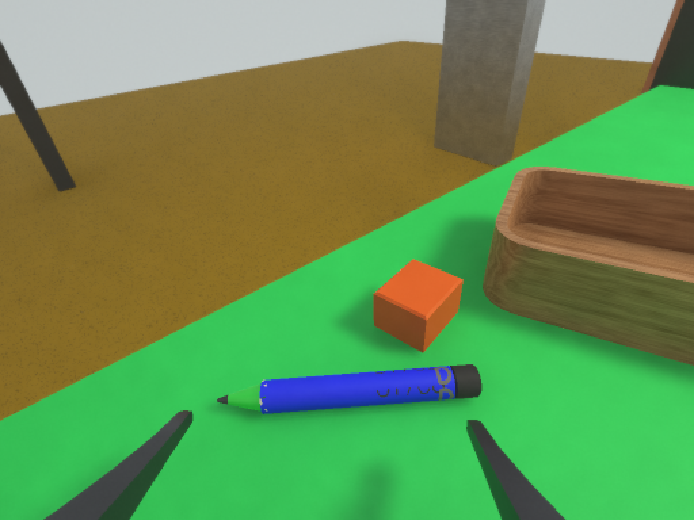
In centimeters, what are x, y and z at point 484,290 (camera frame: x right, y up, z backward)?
(8.7, -1.9, -24.0)

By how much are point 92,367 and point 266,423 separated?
42.48 inches

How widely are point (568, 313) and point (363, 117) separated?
2.697m

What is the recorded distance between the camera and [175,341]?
22.1cm

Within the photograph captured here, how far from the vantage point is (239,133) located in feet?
8.366

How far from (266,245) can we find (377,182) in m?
0.681

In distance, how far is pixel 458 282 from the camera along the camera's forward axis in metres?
0.210

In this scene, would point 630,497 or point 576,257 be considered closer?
point 630,497

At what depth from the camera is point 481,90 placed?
1797 millimetres

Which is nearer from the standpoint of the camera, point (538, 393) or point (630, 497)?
point (630, 497)

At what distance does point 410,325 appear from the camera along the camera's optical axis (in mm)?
199

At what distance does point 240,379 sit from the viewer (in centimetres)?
19.8

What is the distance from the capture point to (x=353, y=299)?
242 millimetres

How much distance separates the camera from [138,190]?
1.908 metres

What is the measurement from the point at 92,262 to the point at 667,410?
1.658 meters

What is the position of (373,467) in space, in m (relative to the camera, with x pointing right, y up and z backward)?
(0.011, -0.087, -0.159)

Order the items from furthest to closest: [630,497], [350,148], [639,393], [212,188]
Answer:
[350,148], [212,188], [639,393], [630,497]
